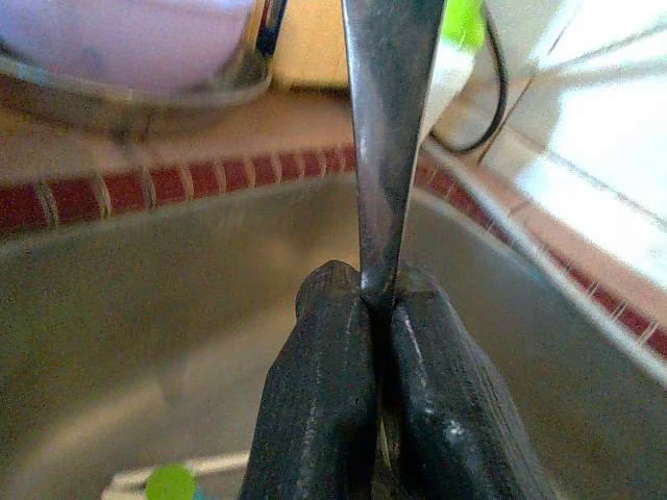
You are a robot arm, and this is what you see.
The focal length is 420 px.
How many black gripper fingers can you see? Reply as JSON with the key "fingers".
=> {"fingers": 2}
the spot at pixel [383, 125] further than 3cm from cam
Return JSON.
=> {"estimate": true}
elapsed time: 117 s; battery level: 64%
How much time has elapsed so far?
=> The elapsed time is 117 seconds.
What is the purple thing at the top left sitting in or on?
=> The purple thing is sitting in or on a round metal dish or pan.
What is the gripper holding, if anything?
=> It is holding a long, flat, shiny metal piece that looks like a utensil handle.
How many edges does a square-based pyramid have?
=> Eight edges
